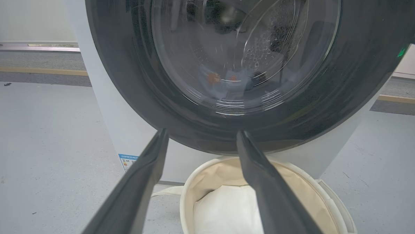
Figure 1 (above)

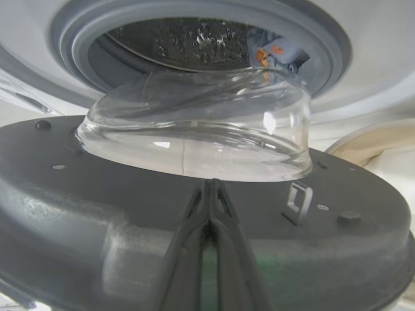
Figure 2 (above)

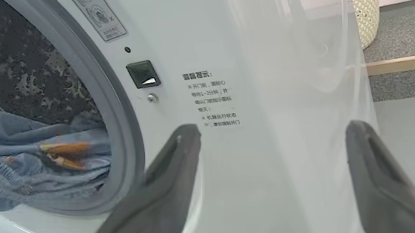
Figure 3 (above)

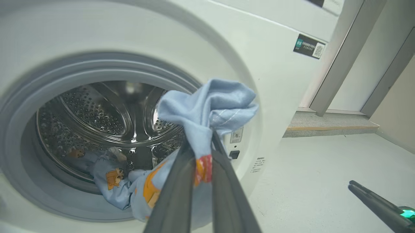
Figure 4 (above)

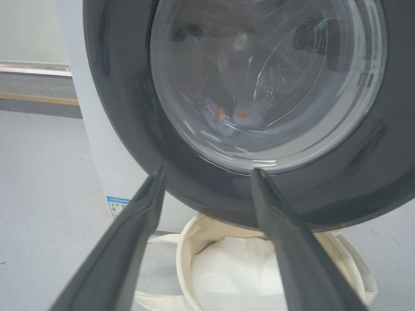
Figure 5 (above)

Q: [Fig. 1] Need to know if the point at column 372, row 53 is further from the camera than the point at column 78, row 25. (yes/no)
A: No.
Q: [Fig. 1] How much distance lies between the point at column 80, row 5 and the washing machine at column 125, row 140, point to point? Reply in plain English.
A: My estimate is 31.9 cm.
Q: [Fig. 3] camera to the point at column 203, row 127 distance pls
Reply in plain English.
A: Somewhere near 28.9 cm.
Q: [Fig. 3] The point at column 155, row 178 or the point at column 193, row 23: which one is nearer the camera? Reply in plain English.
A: The point at column 155, row 178 is closest.
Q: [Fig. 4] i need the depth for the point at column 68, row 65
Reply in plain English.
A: 15.9 cm, roughly.
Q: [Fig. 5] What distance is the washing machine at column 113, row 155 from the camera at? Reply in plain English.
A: The washing machine at column 113, row 155 sits about 46.4 cm away.
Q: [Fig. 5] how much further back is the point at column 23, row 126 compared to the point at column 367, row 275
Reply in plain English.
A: 80.4 cm more distance.
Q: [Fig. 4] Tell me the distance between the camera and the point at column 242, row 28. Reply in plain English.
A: I'd estimate 18.6 cm.
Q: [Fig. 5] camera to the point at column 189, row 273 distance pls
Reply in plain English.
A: 41.1 cm from the camera.
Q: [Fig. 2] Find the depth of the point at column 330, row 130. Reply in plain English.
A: Roughly 35.9 cm.
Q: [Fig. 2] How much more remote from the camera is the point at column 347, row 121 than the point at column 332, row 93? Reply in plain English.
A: 7.9 cm more distance.
